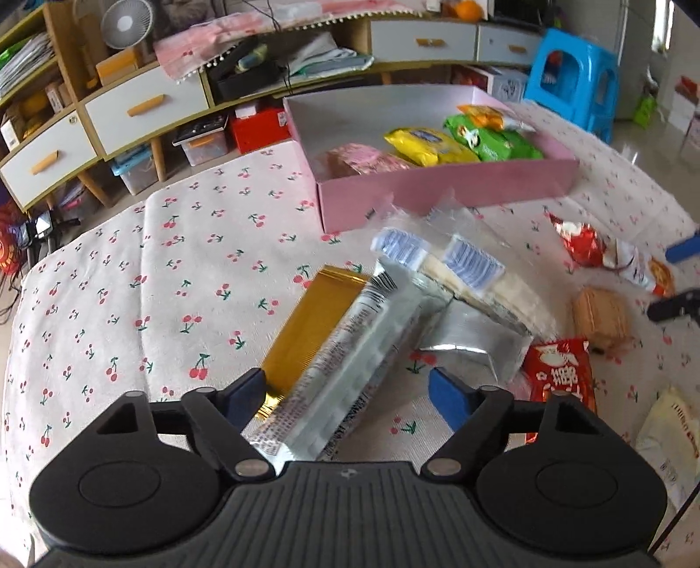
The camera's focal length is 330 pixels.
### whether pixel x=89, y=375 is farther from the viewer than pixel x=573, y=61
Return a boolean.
False

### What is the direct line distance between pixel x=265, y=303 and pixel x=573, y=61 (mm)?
They're about 1651 millimeters apart.

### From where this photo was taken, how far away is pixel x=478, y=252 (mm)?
I'd say 156 millimeters.

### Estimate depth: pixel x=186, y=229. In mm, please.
About 249 millimeters.

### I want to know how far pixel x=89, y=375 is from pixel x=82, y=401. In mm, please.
20 millimeters or so.

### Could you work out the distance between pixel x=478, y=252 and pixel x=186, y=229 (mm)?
It's about 226 millimeters.

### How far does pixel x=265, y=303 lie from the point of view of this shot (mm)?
The camera is 198 millimeters from pixel x=265, y=303.

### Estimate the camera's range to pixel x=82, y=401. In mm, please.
Around 160 millimeters.

